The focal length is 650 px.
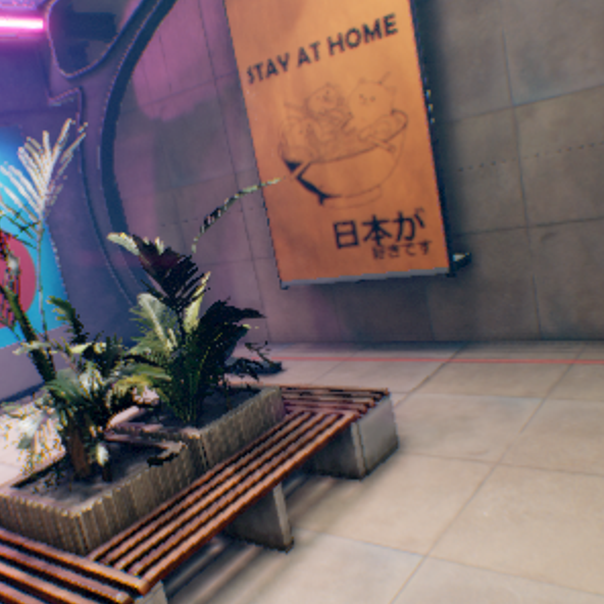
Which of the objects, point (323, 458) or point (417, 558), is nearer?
point (417, 558)

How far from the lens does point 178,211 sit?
11958mm

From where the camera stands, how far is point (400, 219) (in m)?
8.70

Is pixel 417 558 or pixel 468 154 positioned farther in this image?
pixel 468 154

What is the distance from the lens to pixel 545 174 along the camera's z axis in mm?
8493

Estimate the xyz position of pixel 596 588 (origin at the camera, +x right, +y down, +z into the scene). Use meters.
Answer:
(1.77, 1.77, 4.21)

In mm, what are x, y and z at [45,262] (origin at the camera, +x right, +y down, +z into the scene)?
(-4541, -688, 11044)

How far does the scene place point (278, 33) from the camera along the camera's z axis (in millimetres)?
8923

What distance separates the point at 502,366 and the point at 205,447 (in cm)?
441

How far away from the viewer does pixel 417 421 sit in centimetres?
715

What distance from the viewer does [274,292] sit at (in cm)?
1126

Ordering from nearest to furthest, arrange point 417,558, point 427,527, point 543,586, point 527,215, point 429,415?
point 543,586, point 417,558, point 427,527, point 429,415, point 527,215

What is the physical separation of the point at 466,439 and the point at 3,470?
556 centimetres

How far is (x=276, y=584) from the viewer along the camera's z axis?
4.69 m

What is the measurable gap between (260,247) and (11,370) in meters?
4.68

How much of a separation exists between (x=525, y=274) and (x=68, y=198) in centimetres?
785

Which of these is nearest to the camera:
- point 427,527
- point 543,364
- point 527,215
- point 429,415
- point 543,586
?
point 543,586

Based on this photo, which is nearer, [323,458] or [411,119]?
[323,458]

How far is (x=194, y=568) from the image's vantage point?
504 centimetres

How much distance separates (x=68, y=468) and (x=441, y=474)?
10.7 feet

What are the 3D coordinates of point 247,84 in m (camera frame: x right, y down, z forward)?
(-0.82, -3.08, 9.40)

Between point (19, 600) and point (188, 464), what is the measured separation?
1.68 meters

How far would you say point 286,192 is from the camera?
31.3 ft
